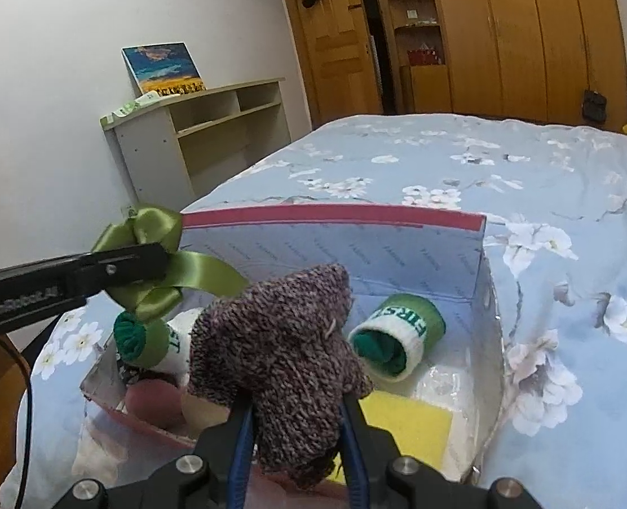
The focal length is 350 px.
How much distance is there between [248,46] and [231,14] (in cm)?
32.3

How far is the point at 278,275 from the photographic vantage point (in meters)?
0.307

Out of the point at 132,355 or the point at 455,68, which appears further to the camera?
the point at 455,68

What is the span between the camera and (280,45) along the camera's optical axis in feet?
9.232

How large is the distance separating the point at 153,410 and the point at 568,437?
0.278 metres

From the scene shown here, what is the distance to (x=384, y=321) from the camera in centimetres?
20.7

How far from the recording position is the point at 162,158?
1.373 m

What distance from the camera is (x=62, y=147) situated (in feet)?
3.749

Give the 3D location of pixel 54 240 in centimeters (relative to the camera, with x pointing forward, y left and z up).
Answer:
(115.7, 107.6, 10.2)

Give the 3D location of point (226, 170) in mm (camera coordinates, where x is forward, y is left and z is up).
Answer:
(2186, 562, 566)

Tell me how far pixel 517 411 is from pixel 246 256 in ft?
0.804

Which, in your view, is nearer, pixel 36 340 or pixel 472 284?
pixel 472 284

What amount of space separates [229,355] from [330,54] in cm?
350.6

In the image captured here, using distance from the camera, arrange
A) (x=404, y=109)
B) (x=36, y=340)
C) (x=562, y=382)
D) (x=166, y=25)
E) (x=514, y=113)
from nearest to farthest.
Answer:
1. (x=562, y=382)
2. (x=36, y=340)
3. (x=166, y=25)
4. (x=514, y=113)
5. (x=404, y=109)

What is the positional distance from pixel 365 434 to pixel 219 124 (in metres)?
2.200

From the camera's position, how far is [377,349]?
0.204 m

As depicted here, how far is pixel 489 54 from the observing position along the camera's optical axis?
2.150 meters

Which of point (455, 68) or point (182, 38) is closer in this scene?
point (182, 38)

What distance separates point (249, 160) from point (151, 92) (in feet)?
3.413

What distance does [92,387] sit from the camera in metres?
0.218

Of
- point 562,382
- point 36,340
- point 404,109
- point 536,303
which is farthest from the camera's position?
point 404,109

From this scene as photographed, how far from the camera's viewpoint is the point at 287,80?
2.994 m

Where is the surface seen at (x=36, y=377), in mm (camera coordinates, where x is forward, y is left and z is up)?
(283, 318, -129)
